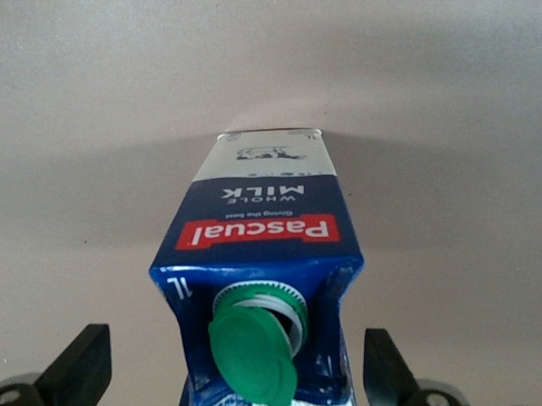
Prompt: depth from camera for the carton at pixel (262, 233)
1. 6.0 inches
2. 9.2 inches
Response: 1

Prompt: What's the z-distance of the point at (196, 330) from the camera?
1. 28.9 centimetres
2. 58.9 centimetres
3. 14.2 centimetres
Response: 3

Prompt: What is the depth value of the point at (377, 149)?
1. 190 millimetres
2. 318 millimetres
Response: 2

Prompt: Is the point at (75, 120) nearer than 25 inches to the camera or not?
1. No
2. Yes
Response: 2

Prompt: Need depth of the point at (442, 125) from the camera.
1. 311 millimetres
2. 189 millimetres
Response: 1

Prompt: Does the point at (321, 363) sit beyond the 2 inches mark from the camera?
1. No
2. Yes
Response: 2

